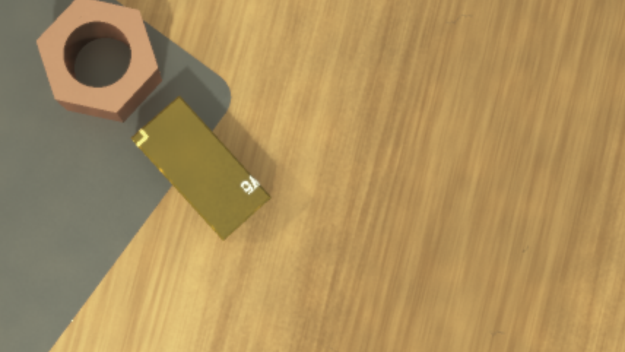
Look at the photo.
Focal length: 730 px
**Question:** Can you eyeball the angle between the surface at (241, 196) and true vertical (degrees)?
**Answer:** Approximately 90°.

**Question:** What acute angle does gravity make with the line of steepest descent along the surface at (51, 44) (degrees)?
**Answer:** Approximately 90°.

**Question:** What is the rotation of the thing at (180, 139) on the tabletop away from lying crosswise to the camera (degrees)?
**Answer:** Approximately 48°.

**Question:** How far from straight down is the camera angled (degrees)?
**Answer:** Approximately 9°.

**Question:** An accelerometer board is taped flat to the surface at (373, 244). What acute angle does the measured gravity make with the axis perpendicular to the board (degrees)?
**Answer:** Approximately 0°.

